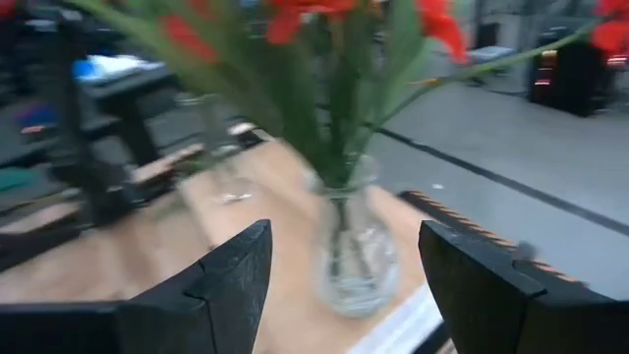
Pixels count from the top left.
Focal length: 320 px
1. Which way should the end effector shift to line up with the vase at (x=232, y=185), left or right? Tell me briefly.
Going by the photo, left.
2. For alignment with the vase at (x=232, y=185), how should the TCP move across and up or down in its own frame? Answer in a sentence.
Move the gripper 131 millimetres left and 108 millimetres down.
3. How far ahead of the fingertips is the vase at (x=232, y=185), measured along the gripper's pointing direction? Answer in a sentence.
I'd say 305 millimetres.
